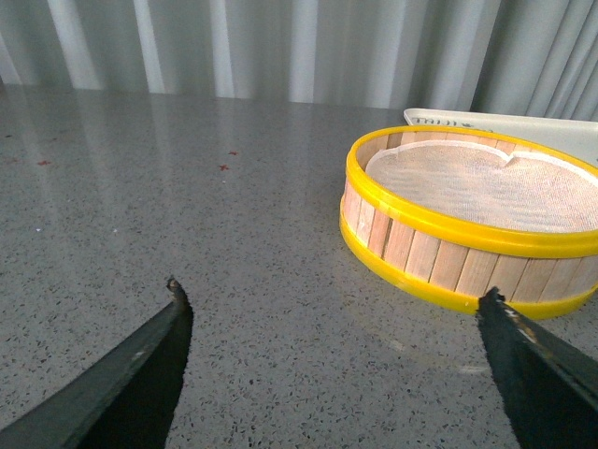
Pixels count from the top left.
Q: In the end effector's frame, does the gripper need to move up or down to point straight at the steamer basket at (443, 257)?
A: Down
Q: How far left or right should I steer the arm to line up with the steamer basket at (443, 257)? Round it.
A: Right: 9 cm
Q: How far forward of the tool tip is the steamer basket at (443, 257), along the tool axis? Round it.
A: 13 cm
